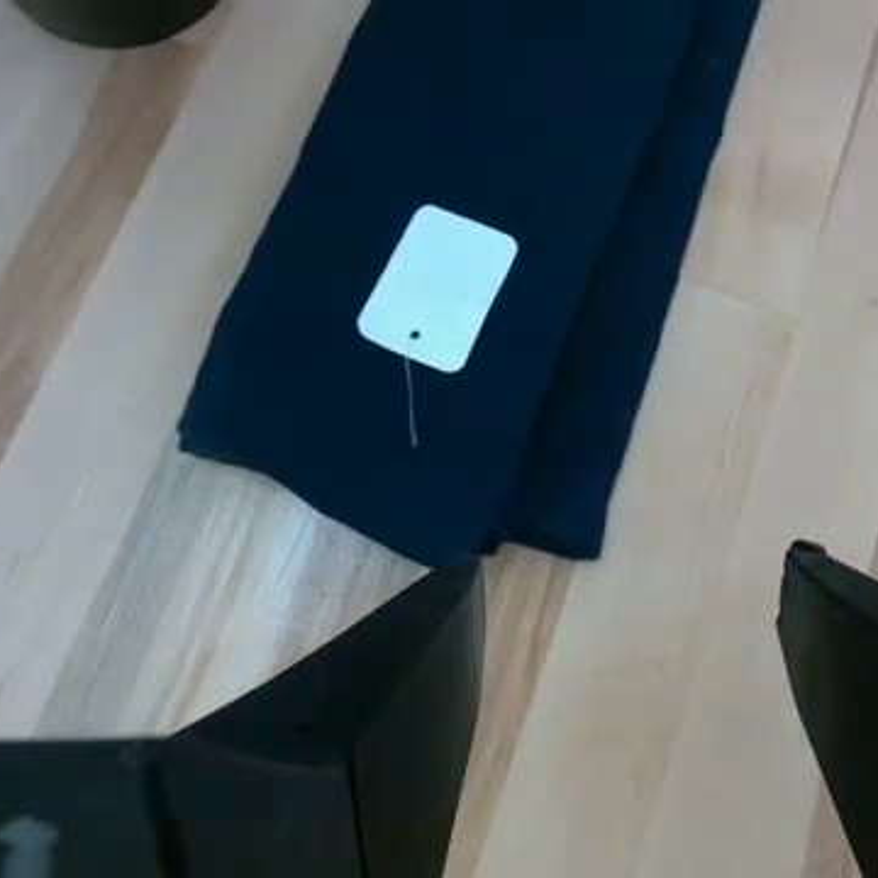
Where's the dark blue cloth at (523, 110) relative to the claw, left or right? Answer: left
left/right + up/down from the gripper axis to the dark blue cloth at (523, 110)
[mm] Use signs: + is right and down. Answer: [-21, -71]
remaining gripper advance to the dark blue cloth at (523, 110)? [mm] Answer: 188
